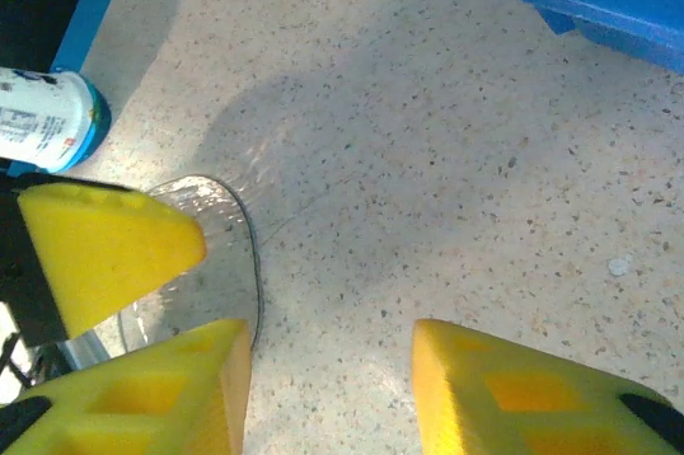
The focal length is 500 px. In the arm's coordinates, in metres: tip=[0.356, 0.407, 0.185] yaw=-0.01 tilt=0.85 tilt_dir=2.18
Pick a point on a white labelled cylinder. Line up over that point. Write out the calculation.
White labelled cylinder: pixel (10, 117)
Spot straight below the gripper: (530, 292)
Gap right in the picture ≈ -0.349 m
Gap up in the picture ≈ 0.127 m
Picture right, in the arm's axes = (cos(yaw), sin(yaw)) = (cos(-0.01), sin(-0.01)) = (1.000, -0.010)
Picture up, in the arm's axes = (-sin(yaw), cos(yaw)) = (0.010, 1.000)
Move = gap right × picture right + gap up × picture up = -0.349 × (1.000, -0.010) + 0.127 × (0.010, 1.000) = (-0.348, 0.130) m
Target = tip + move = (0.356, 0.407) + (-0.348, 0.130) = (0.008, 0.537) m
Length of the move = √((-0.348)² + 0.130²) = 0.371 m
Lined up to begin with (within 0.02 m)? 0.371 ≥ 0.02, so no
